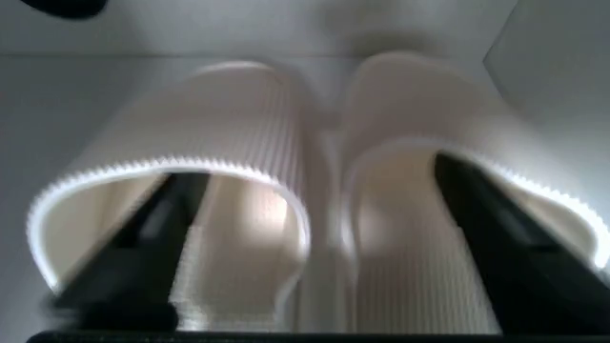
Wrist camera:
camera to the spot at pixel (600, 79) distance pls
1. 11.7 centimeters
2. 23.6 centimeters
1

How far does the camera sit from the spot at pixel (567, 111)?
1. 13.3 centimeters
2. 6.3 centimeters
1

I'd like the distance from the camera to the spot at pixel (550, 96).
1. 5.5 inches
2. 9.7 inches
1

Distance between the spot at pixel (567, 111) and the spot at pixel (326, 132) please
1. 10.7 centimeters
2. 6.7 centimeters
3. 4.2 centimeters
1

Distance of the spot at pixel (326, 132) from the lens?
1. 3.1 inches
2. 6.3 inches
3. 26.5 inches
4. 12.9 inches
2

